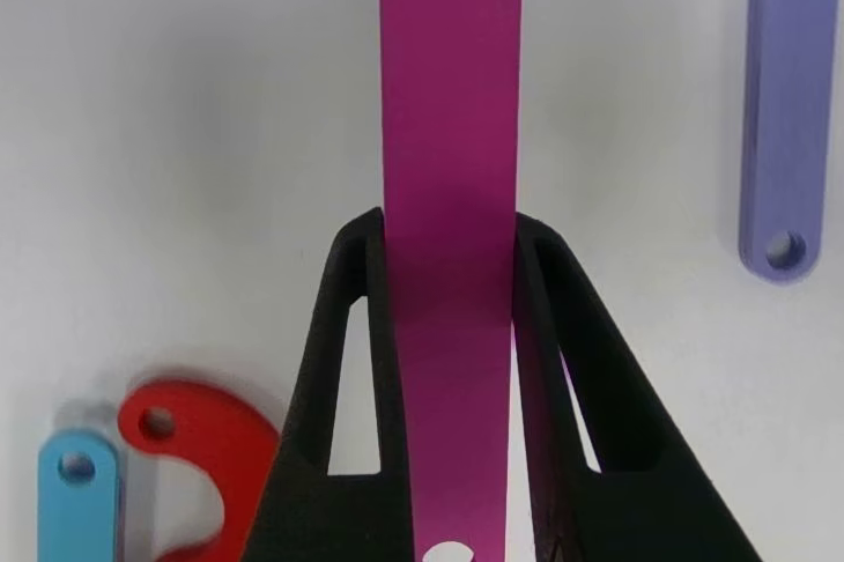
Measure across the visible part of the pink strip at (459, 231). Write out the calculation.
Actual span: about 2.0 cm
Opposite edges: (385, 231), (515, 231)
Span in the image = 515 - 385 = 130 px
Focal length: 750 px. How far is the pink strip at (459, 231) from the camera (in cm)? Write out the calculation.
Depth = focal length * actual span / span in the image = 750 * 2.0 / 130 = 11.5 cm
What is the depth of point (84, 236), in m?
0.190
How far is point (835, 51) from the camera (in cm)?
18.2
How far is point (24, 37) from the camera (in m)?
0.179
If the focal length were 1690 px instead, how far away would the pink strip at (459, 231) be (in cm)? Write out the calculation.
Depth = focal length * actual span / span in the image = 1690 * 2.0 / 130 = 26.0 cm
